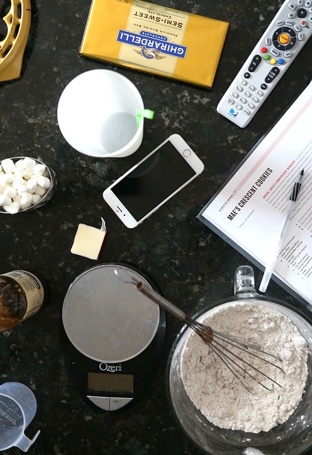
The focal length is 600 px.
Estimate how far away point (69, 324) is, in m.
0.790
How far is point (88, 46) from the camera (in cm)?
78.8
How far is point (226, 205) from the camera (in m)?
0.779
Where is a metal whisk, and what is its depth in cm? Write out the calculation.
Pixel: (214, 339)
Edges: (116, 268), (280, 385)
Size in the image = sqrt((280 - 116)**2 + (385 - 268)**2) = 201 px
Actual size ~ 23.8 cm
Distance from the camera = focal length * actual size / size in the image = 600 * 23.8 / 201 = 71.0 cm
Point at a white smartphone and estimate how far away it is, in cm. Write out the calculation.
Pixel: (153, 181)
Edges: (115, 212), (191, 149)
Size in the image = sqrt((191 - 115)**2 + (212 - 149)**2) = 99 px
Actual size ~ 13.0 cm
Distance from the camera = focal length * actual size / size in the image = 600 * 13.0 / 99 = 78.8 cm
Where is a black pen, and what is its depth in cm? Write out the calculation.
Pixel: (281, 233)
Edges: (261, 291), (302, 169)
Size in the image = sqrt((302 - 261)**2 + (291 - 169)**2) = 129 px
Actual size ~ 16.5 cm
Distance from the camera = focal length * actual size / size in the image = 600 * 16.5 / 129 = 76.7 cm
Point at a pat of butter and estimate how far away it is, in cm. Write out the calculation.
Pixel: (88, 242)
Edges: (82, 255), (93, 227)
Size in the image = sqrt((93 - 82)**2 + (255 - 227)**2) = 30 px
Actual size ~ 4.0 cm
Distance from the camera = focal length * actual size / size in the image = 600 * 4.0 / 30 = 80.0 cm
